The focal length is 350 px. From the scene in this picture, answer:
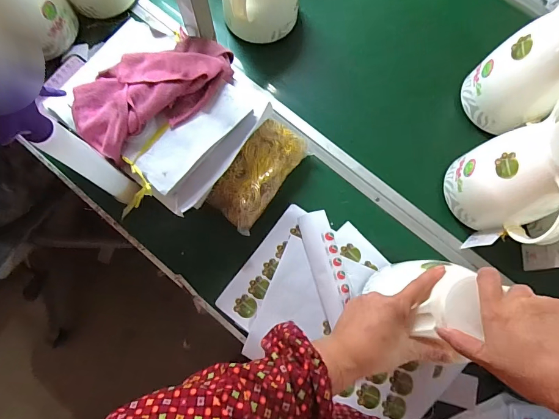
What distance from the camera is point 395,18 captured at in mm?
793

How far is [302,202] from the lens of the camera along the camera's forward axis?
624 mm

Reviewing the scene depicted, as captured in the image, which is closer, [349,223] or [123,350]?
[349,223]

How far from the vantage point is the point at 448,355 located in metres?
0.39

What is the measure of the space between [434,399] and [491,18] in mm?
750

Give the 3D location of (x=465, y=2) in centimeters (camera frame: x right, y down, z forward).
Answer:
(40.3, -44.9, 76.4)

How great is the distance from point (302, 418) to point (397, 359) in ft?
0.41

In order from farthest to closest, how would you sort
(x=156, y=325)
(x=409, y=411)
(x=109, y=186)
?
1. (x=156, y=325)
2. (x=409, y=411)
3. (x=109, y=186)

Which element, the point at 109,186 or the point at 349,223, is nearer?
the point at 109,186

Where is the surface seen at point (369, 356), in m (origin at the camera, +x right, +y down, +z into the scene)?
(0.094, 0.153, 0.366)

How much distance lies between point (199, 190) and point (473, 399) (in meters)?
0.54

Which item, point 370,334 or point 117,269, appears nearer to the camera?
point 370,334

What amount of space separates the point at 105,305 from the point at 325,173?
2.798ft

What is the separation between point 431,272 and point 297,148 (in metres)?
0.29

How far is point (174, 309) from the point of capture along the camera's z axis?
4.289 ft

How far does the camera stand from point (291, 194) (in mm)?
635

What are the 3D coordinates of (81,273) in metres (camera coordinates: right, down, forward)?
(-0.554, 0.178, 0.974)

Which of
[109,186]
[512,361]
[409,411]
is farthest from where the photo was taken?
[409,411]

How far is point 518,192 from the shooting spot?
0.49 m

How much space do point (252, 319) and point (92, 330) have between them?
0.74 metres

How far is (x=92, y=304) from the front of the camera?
3.406ft

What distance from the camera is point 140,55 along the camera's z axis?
0.50 metres

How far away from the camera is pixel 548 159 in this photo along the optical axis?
44.0 cm
